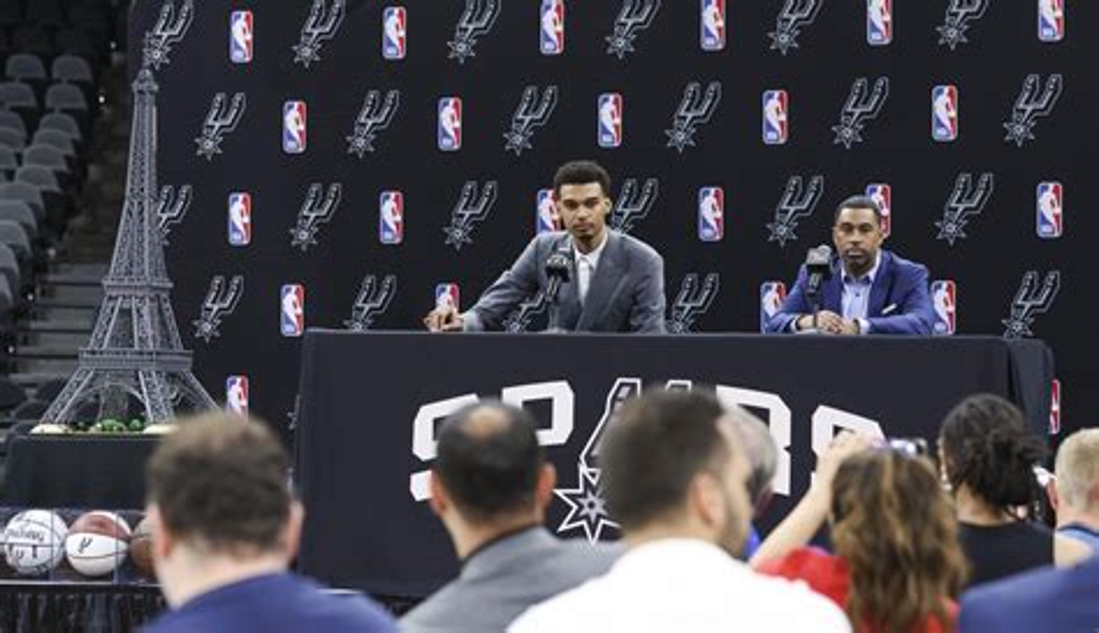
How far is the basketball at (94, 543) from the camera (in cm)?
1494.0
